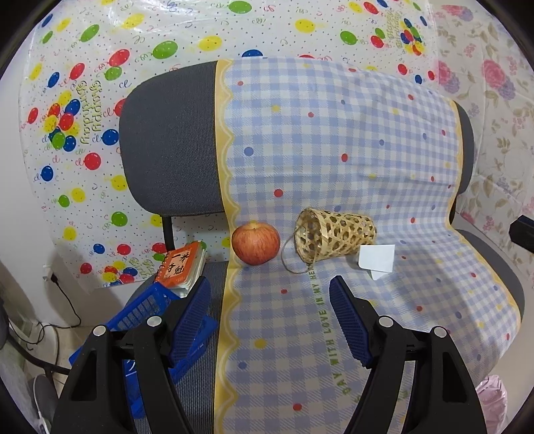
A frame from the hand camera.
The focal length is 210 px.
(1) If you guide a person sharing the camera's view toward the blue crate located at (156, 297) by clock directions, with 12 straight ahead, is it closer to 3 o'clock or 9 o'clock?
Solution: 9 o'clock
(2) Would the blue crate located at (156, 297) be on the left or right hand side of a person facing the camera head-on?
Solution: right
